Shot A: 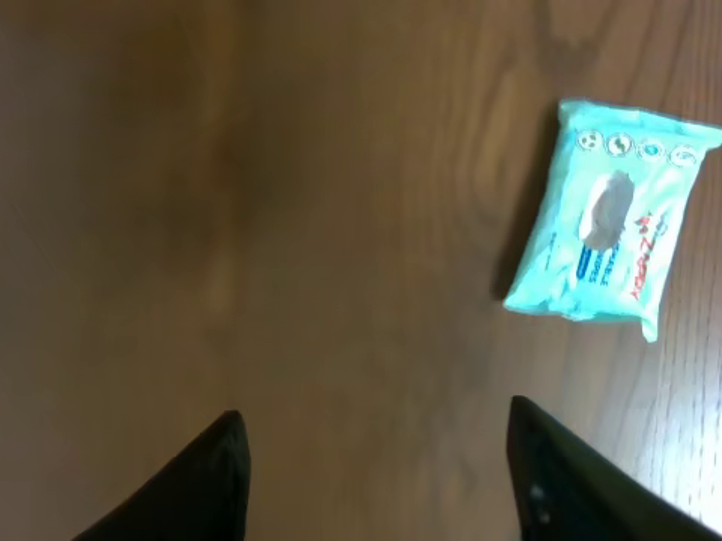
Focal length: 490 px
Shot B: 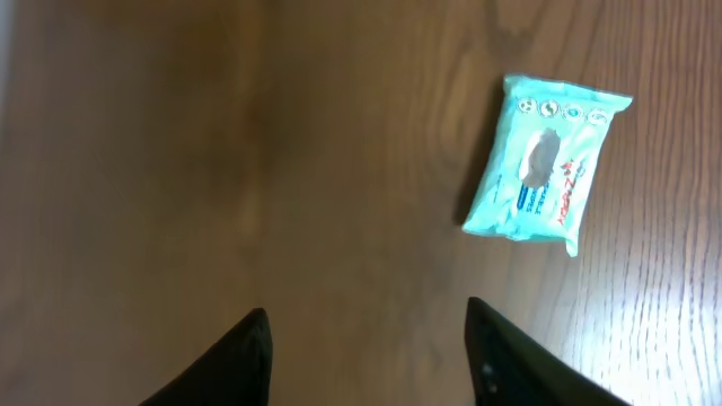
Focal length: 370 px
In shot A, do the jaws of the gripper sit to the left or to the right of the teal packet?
left

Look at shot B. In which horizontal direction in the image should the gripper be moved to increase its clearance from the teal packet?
left

